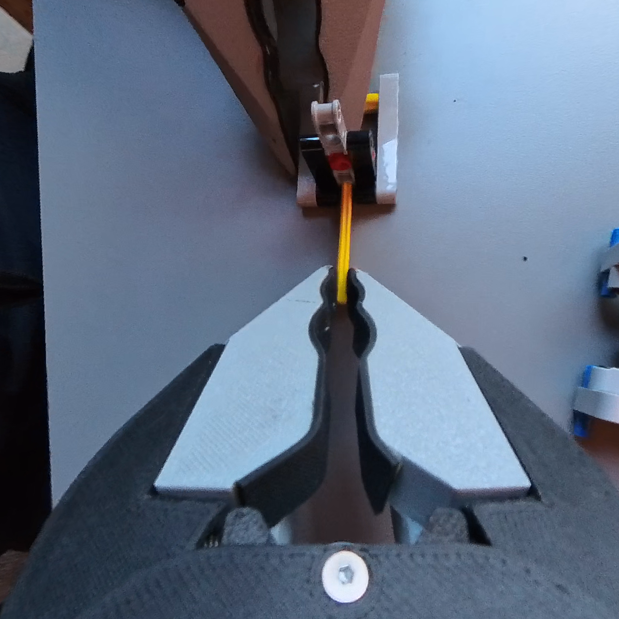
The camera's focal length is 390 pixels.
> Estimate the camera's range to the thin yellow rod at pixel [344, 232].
approx. 0.148 m
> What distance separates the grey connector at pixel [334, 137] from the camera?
approx. 0.123 m
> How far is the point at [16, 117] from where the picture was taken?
approx. 0.303 m
